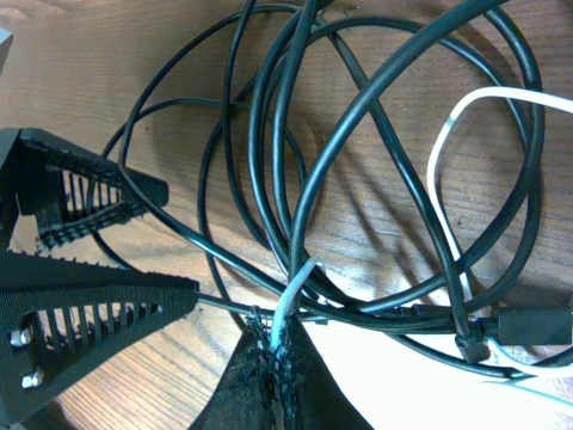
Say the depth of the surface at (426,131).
Measured from the camera, the surface at (426,131) is 191 mm away.
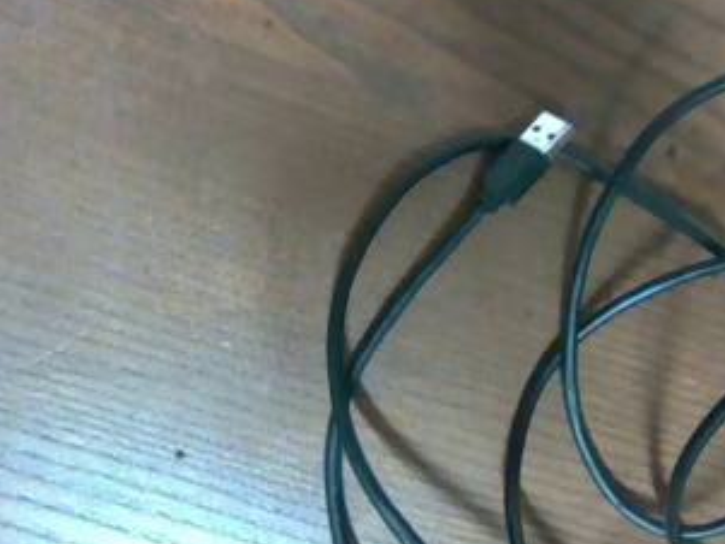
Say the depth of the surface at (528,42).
Measured from the camera, the surface at (528,42) is 242 mm away.
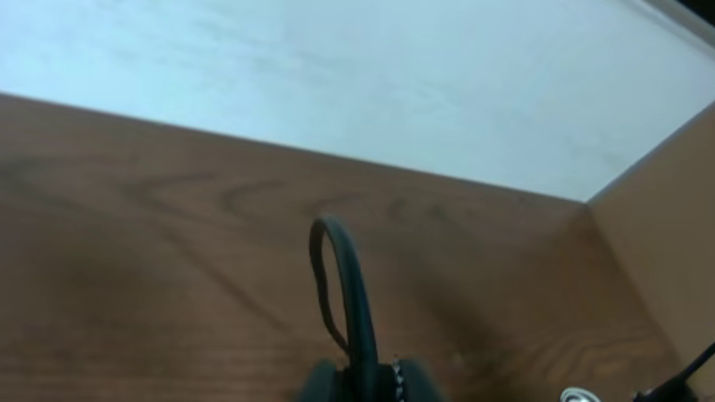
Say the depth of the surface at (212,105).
Measured from the camera, the surface at (212,105) is 591 mm away.
